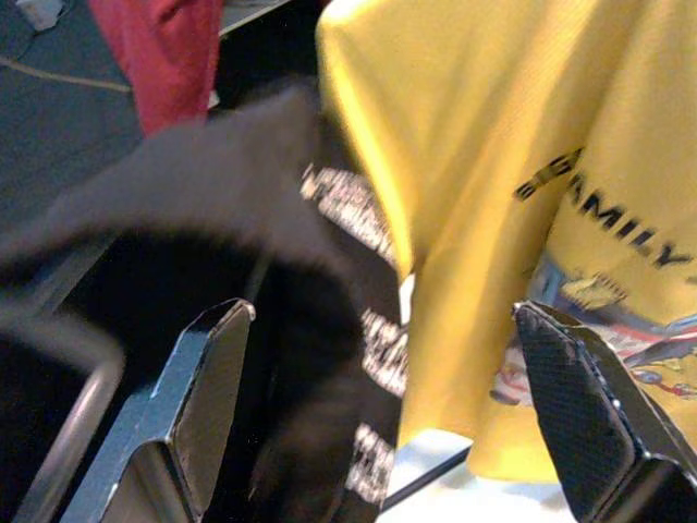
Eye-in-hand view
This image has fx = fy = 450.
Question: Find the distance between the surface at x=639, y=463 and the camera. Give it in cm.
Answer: About 6.6 cm.

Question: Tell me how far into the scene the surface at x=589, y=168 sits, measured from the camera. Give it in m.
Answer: The surface at x=589, y=168 sits about 0.196 m away.

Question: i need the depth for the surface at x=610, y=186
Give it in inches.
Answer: Maybe 7.6 in.

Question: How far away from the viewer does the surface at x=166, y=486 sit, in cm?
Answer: That's 6.9 cm.

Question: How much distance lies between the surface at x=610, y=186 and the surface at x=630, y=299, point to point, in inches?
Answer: ~2.7 in

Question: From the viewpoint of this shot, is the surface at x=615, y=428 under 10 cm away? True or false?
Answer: true

